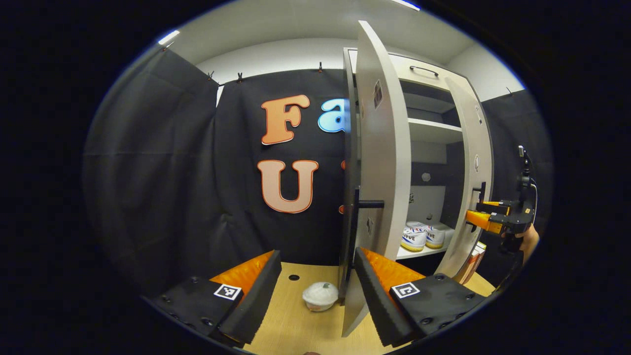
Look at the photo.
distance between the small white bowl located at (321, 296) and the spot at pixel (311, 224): 43.5 cm
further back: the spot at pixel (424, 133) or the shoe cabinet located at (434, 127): The spot at pixel (424, 133)
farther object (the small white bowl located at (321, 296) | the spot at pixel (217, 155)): The spot at pixel (217, 155)
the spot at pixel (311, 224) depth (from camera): 79.8 cm
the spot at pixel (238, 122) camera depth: 76.2 cm
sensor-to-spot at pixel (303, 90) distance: 74.1 cm
